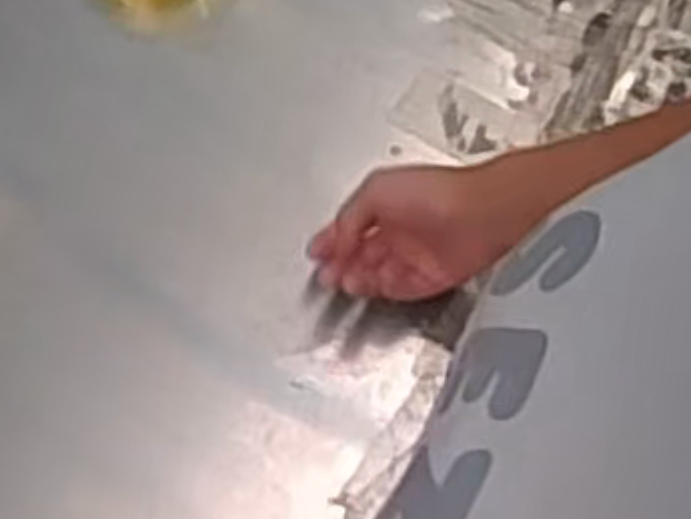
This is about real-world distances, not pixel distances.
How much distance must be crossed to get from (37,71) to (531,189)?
1.214ft

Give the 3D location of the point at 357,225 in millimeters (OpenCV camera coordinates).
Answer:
(7, -20, 799)

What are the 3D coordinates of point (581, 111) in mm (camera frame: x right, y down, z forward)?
(152, -96, 893)

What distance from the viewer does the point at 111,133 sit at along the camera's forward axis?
89.6 centimetres

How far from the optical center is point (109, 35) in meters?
0.926

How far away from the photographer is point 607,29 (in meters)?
0.918

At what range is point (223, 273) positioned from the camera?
855 mm

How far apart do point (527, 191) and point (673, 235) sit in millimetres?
369

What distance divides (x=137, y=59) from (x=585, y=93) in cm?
30.0

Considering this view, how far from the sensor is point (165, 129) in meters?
0.895

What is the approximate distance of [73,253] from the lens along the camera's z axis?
0.864 m

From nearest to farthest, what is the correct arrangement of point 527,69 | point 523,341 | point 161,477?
point 523,341 < point 161,477 < point 527,69

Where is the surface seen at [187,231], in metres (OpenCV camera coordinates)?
(-0.101, -0.018, 0.871)

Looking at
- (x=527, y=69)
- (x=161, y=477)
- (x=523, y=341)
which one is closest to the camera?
(x=523, y=341)

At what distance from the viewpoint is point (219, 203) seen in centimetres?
87.8

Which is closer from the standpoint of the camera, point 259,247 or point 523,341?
point 523,341

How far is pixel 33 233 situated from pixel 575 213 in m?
0.552

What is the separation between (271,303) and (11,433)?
0.174 metres

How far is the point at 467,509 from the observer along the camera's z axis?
348 mm

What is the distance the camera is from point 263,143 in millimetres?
890

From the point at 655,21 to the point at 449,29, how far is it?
13.7cm

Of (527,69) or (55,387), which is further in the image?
(527,69)

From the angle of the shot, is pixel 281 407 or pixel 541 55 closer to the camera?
pixel 281 407
